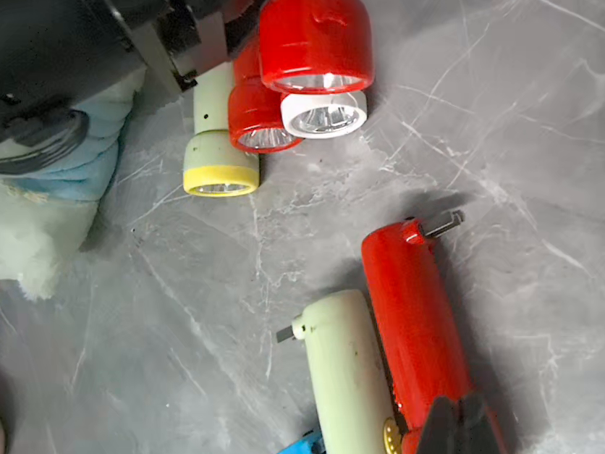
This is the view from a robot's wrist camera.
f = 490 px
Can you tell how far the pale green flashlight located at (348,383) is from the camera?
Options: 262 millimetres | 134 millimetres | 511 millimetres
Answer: 262 millimetres
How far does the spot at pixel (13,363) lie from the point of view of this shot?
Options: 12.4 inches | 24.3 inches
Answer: 24.3 inches
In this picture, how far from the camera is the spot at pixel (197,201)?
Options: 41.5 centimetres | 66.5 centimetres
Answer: 41.5 centimetres
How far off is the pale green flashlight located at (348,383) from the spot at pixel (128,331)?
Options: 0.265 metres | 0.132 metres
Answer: 0.265 metres
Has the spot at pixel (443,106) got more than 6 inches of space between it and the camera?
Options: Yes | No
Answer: Yes
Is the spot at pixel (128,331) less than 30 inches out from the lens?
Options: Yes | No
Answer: Yes
